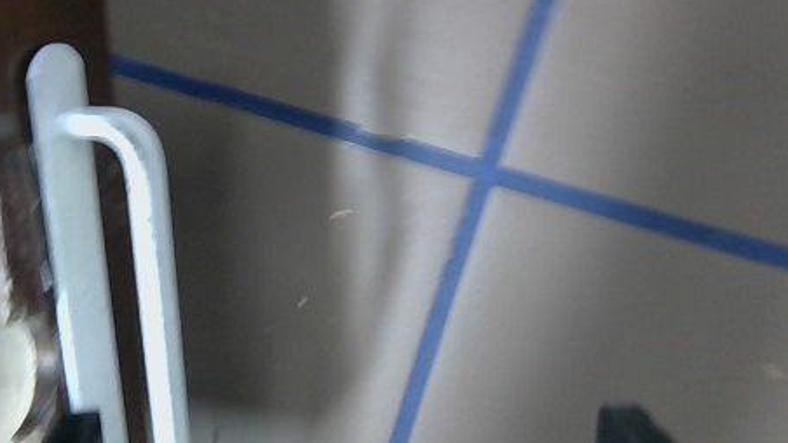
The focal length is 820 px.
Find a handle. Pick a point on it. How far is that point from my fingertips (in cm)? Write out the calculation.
Where the fingertips would meet: pixel (347, 425), depth ≈ 15.9 cm
Handle: pixel (63, 124), depth ≈ 25.7 cm
Forward = object depth - fingertip depth = 25.7 - 15.9 = 9.8 cm
Right of the fingertips ≈ -8.2 cm
Down from the fingertips ≈ -7.1 cm
Total distance = √(forward² + right² + down²) = √(9.8² + (-8.2)² + (-7.1)²) = 14.6 cm
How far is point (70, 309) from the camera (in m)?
0.267
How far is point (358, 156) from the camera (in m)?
0.390
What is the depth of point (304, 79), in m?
0.387
